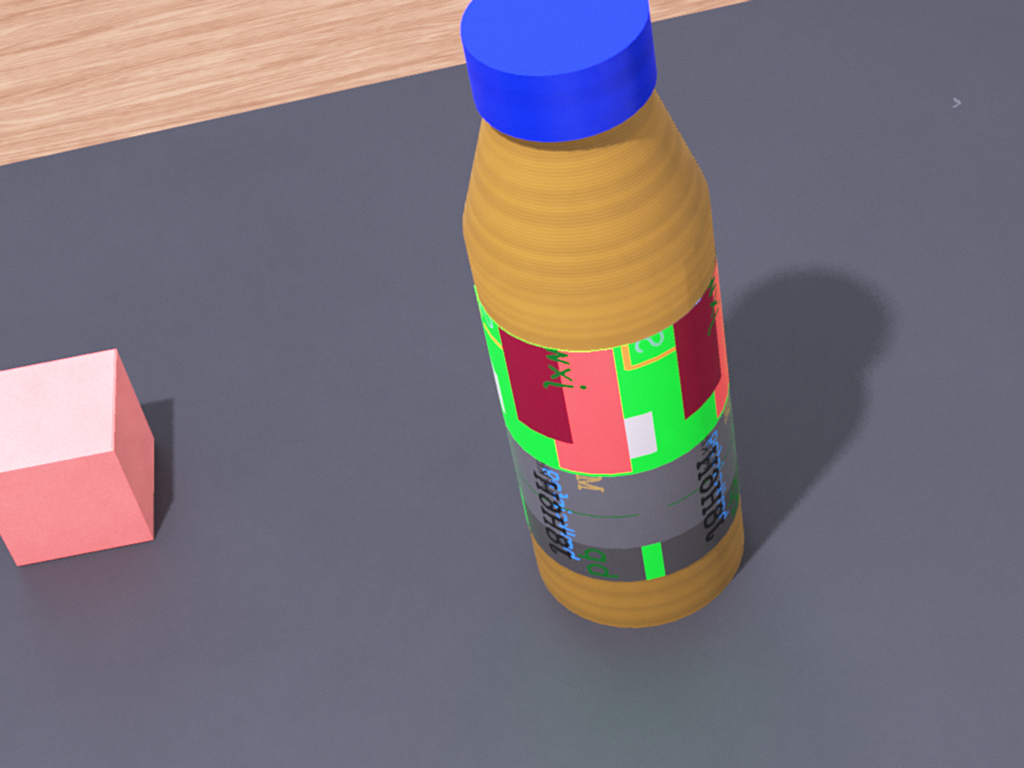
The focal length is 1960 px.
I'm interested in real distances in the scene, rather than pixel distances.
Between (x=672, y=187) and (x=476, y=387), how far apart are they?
128mm

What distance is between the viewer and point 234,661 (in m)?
0.397

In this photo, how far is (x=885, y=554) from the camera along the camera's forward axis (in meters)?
0.391

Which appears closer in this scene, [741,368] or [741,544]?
[741,544]

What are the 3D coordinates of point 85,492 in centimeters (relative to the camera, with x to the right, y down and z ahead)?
(-8.9, 2.3, 40.9)

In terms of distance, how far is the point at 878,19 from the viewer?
51.1cm

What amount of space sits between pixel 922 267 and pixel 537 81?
173mm

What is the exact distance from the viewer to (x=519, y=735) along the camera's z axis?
37.5cm

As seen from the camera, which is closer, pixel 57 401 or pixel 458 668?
pixel 458 668

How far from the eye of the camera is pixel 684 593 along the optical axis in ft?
1.256

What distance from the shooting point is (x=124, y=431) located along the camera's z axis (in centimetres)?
41.5

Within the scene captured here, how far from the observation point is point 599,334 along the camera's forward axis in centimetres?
32.9

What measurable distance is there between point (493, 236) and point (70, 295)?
190mm

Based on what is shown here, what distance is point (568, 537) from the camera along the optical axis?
0.373 metres

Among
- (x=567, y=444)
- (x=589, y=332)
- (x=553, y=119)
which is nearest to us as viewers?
(x=553, y=119)

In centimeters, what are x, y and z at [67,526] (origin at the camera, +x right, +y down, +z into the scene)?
(-9.4, 3.0, 41.6)

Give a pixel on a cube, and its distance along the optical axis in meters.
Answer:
(73,459), 0.402 meters

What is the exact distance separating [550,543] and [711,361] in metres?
0.054
